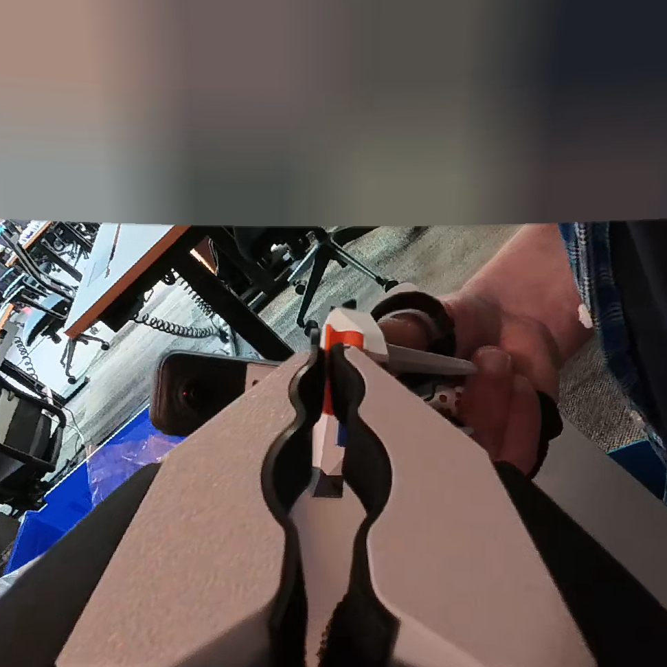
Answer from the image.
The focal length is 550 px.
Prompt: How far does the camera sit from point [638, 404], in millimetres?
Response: 249

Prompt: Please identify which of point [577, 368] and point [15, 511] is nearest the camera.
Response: point [577, 368]

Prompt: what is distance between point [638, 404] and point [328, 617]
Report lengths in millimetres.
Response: 260

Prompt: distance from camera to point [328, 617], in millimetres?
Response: 377

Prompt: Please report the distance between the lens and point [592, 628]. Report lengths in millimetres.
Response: 63

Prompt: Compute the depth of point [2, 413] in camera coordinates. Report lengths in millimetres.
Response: 2289

